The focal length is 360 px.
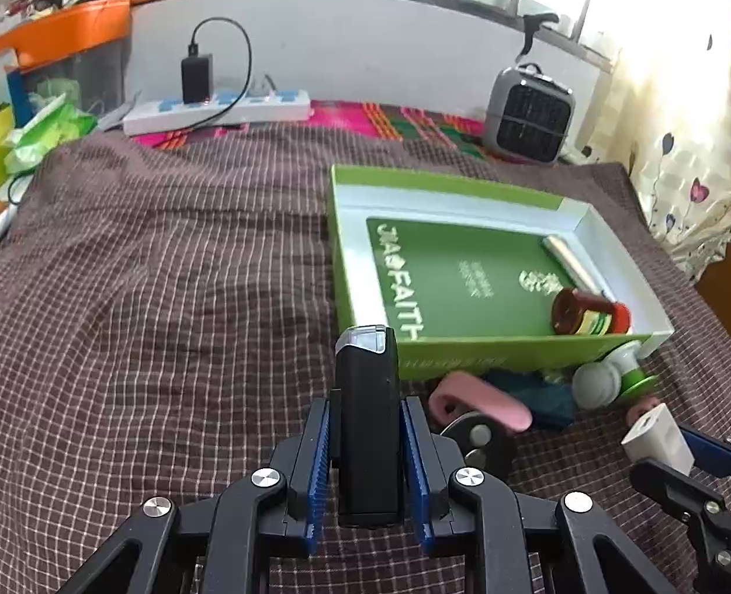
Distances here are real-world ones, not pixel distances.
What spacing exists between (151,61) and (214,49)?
12.7cm

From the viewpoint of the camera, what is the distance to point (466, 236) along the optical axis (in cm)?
26.2

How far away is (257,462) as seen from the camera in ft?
0.445

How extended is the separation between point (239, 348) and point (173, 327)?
3.9 centimetres

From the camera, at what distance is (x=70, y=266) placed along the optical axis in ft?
0.595

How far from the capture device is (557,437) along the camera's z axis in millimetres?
163

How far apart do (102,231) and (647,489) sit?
36.4cm

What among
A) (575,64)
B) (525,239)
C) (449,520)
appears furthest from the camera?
(575,64)

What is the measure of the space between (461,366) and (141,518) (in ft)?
0.484

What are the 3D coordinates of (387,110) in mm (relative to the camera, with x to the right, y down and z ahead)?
(35, -294, 511)

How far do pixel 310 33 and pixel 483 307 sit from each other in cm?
53.0

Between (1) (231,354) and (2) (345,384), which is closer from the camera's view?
(2) (345,384)

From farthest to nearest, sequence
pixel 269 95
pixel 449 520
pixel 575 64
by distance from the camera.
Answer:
pixel 575 64 > pixel 269 95 > pixel 449 520

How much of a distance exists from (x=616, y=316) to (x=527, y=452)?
114mm

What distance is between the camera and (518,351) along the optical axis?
16.6cm

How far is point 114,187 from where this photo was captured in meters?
0.235

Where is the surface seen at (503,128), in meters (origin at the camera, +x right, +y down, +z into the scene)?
(0.178, -0.220, 0.406)

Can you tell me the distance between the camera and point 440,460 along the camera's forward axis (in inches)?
3.32

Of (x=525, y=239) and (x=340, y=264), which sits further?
(x=525, y=239)

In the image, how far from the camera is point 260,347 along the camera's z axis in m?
0.174

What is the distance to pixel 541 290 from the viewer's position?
0.238m

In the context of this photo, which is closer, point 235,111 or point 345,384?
point 345,384

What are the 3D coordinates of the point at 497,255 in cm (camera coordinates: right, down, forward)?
(9.8, -3.2, 25.4)
